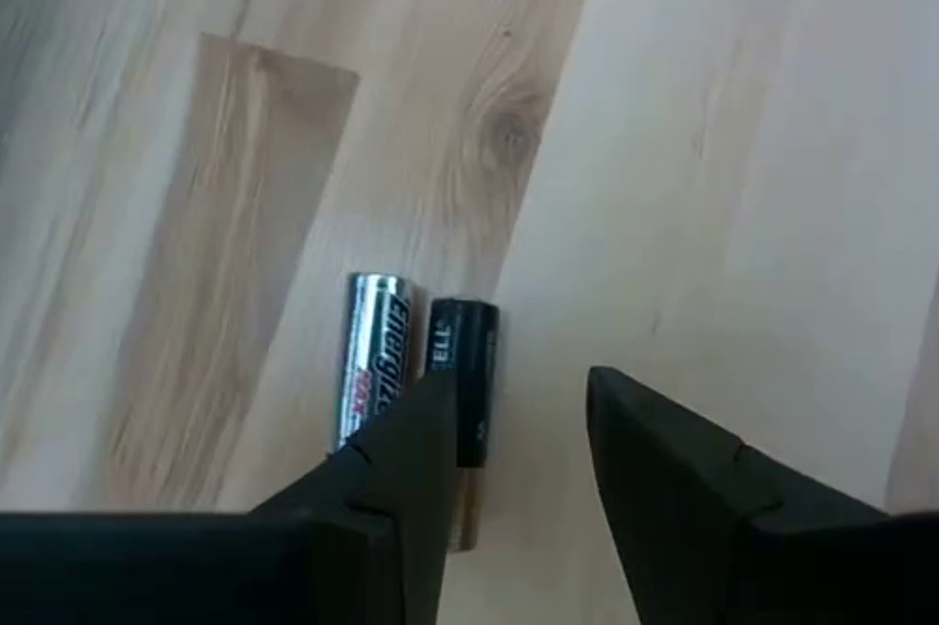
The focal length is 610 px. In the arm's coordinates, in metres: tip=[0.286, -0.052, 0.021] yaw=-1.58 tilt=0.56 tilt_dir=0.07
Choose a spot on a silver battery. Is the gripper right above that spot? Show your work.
Silver battery: at (374, 355)
Where the gripper would land: (513, 403)
Gap right in the picture ≈ -0.028 m
Gap up in the picture ≈ 0.009 m
Picture right, in the arm's axes = (cos(yaw), sin(yaw)) = (cos(-1.58), sin(-1.58)) = (-0.009, -1.000)
Picture up, in the arm's axes = (-sin(yaw), cos(yaw)) = (1.000, -0.009)
Move = gap right * picture right + gap up * picture up = -0.028 * (-0.009, -1.000) + 0.009 * (1.000, -0.009) = (0.009, 0.028) m
Target = tip + move = (0.286, -0.052) + (0.009, 0.028) = (0.295, -0.024) m
Length of the move = sqrt(0.009^2 + 0.028^2) = 0.029 m
Lined up (within 0.02 m)? 0.029 >= 0.02, so no
